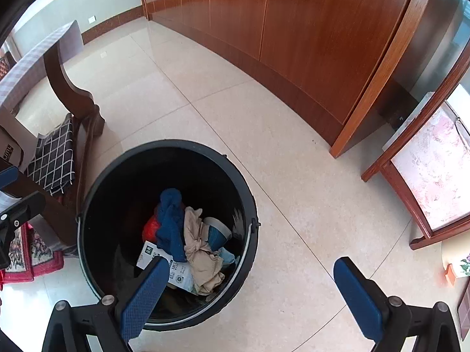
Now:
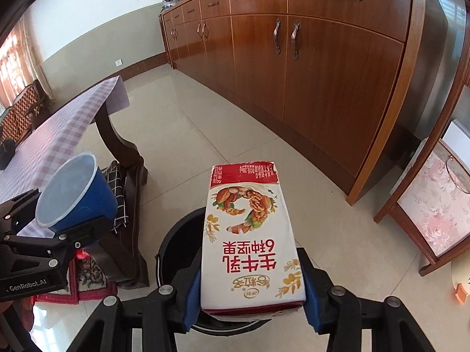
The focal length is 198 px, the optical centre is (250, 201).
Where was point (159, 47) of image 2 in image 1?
[136, 0]
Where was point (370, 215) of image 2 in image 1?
[357, 171]
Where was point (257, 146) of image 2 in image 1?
[227, 88]
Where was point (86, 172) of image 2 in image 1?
out of view
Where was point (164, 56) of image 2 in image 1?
[140, 9]
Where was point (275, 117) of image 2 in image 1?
[250, 57]
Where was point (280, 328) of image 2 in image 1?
[246, 304]
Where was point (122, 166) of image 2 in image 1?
[76, 118]
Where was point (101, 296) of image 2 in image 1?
[50, 270]
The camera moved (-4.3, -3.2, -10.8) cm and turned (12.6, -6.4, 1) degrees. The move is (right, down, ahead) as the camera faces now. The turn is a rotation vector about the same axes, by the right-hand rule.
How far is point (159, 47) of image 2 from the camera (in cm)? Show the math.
In image 1: (136, 0)
Lens distortion: too large to triangulate
Depth ≈ 183.7 cm
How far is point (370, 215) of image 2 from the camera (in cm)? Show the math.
In image 1: (357, 171)
Lens distortion: too large to triangulate
Depth ≈ 62.5 cm
